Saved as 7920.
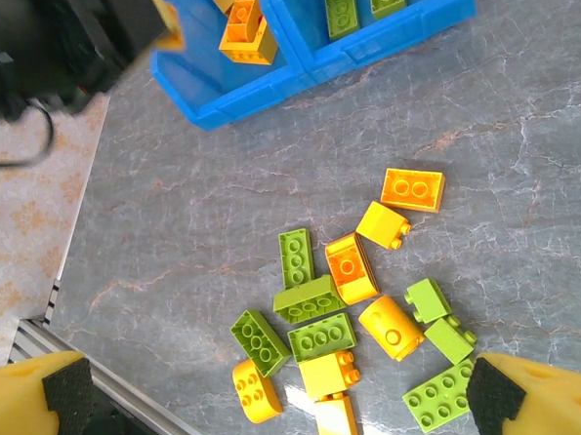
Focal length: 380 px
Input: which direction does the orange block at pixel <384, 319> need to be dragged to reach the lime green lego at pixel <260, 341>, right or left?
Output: left
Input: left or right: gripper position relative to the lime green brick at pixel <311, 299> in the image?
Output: left
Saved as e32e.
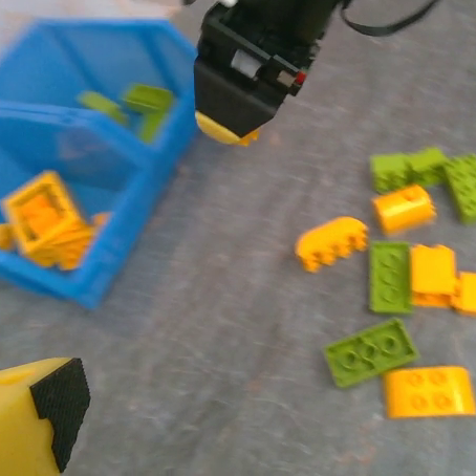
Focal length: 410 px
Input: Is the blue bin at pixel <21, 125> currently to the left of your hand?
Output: yes
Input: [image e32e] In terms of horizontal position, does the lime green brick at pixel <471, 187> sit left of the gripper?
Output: no
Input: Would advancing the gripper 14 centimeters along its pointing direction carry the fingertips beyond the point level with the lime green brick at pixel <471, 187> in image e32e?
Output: no
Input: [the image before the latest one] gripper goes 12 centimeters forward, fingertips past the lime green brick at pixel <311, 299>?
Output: no
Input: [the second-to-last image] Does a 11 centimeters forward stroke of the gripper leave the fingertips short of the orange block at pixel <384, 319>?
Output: yes
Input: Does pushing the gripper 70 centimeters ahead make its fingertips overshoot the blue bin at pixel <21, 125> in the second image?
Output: yes
